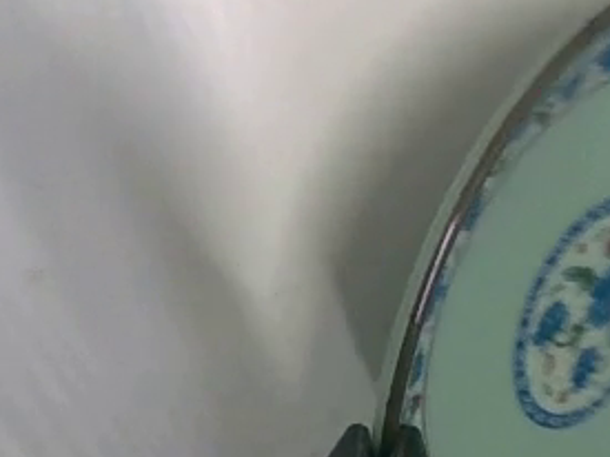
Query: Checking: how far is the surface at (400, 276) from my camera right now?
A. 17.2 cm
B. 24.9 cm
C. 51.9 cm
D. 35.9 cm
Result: A.
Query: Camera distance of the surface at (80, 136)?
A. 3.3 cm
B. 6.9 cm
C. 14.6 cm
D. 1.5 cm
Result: C.
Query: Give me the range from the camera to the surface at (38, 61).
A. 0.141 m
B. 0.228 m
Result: A.
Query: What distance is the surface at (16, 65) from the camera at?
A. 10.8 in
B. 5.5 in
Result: B.
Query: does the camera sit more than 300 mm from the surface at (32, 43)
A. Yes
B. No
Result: B.
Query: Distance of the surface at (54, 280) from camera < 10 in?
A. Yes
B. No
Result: A.
